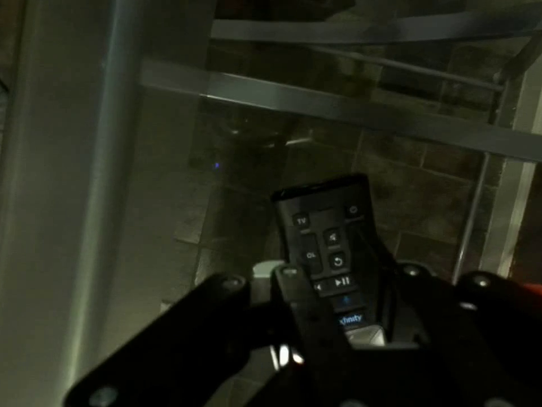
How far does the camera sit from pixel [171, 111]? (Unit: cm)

Depth: 24.2 cm.

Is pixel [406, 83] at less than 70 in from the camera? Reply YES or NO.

YES

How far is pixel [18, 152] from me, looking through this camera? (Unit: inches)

About 9.0 in from the camera.

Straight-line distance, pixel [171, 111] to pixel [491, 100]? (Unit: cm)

roughly 94.7 cm

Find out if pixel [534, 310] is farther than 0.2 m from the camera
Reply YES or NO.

NO

